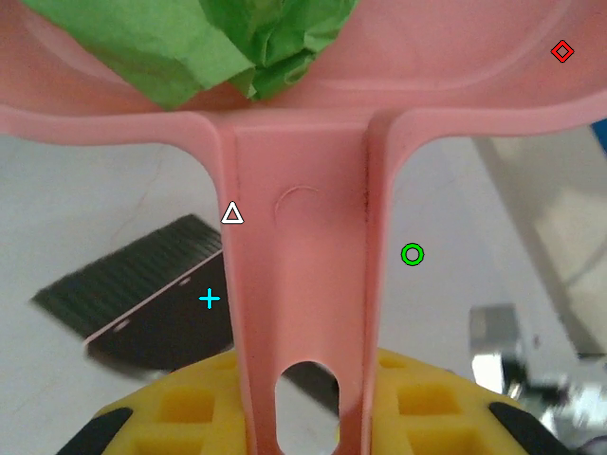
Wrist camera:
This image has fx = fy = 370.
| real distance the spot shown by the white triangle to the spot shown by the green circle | 0.46 metres. |
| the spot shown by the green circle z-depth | 0.49 metres. |
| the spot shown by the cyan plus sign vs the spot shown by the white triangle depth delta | 0.20 metres. |
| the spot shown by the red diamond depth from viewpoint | 0.08 metres. |
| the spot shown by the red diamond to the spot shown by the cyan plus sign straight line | 0.24 metres. |
